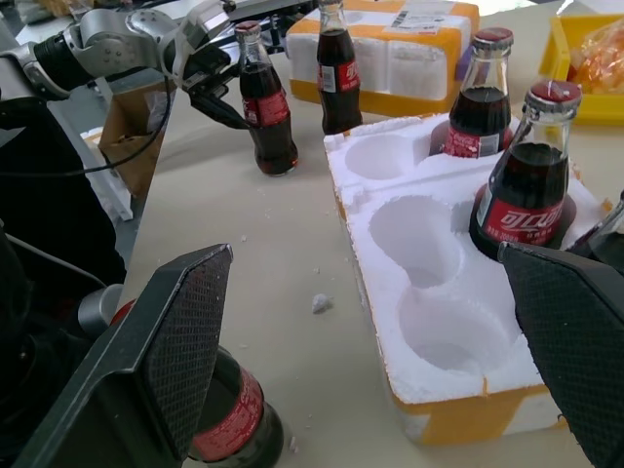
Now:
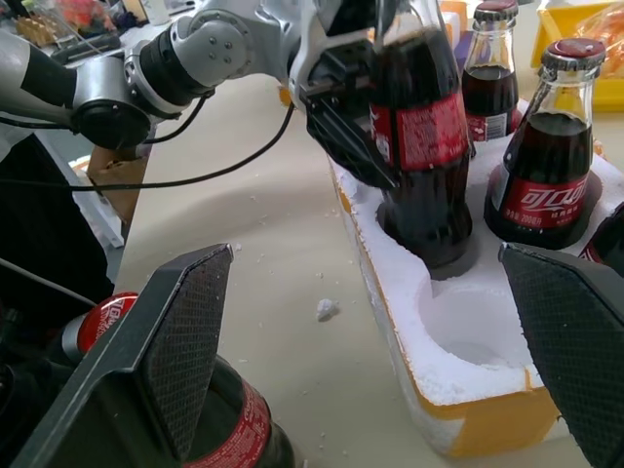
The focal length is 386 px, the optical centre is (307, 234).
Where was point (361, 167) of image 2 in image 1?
moved
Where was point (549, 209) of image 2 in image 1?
[525, 230]
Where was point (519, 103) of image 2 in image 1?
[511, 124]
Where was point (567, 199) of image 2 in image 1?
[542, 222]
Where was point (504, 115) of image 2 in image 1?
[497, 135]
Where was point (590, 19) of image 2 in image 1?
[598, 32]
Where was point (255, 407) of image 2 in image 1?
[251, 391]
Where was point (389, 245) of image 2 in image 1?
[377, 255]
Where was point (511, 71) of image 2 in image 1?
[505, 94]
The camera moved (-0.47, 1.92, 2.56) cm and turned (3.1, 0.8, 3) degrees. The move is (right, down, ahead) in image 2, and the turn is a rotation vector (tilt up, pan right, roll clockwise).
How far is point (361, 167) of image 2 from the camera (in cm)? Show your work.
Same point in image 1: it moved, so can't triangulate
Depth by eye ≈ 22.6 cm
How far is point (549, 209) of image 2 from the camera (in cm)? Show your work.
Same point in image 1: (525, 230)
Lens distortion: small
With the camera's turn undone = (525, 230) rotated by (-3.1, -0.8, -3) degrees = (518, 240)
Shift in x = 518 - 549 = -31 px
Pixels from centre = 518 - 307 = 211 px
Depth = (focal length × move right - pixels from centre × move ahead) / shift = (386 × (-0.47) - 211 × 2.56) / (-31) = (-181.42 - 540.16) / (-31) = -721.58 / (-31) = 23.3 cm
